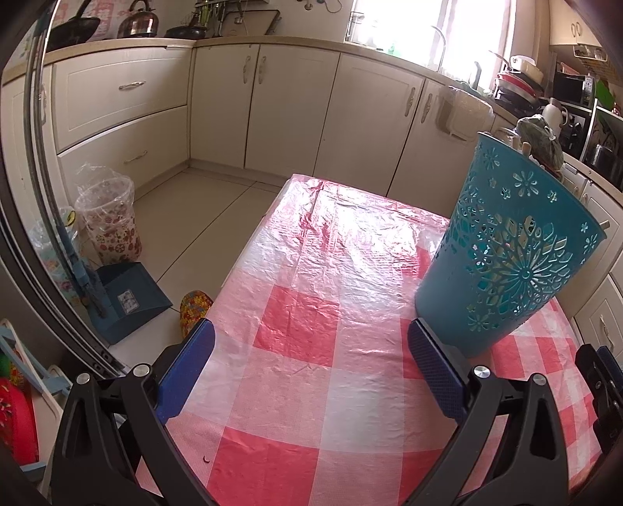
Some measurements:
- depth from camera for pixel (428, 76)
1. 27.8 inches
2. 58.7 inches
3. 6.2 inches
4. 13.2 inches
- 1
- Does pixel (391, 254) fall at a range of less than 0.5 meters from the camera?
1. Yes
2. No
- 1
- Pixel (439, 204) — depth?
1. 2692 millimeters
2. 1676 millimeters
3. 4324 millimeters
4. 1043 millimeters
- 4
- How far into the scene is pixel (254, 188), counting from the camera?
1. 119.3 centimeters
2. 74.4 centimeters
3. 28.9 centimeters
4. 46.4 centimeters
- 1
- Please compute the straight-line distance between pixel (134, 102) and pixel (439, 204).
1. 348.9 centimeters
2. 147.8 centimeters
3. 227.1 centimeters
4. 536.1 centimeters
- 2
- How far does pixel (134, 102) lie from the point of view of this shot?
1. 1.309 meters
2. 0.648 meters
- 2
